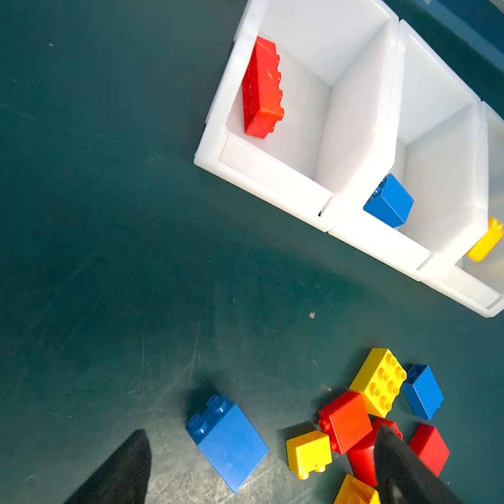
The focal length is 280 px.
**How far left/right must the TCP travel to sit in line with the lone blue lego at (228, 440)?
[A] left by 2.1 cm [B] right by 2.1 cm**
A

**What's the end-effector-frame vertical offset between the gripper's line and the lone blue lego at (228, 440)?
[A] up by 8.0 cm [B] down by 8.0 cm**
B

**Measured only along the gripper's pointing direction, how far away from the fingertips is the lone blue lego at (228, 440)?
[A] 8.5 cm [B] 4.5 cm**
B

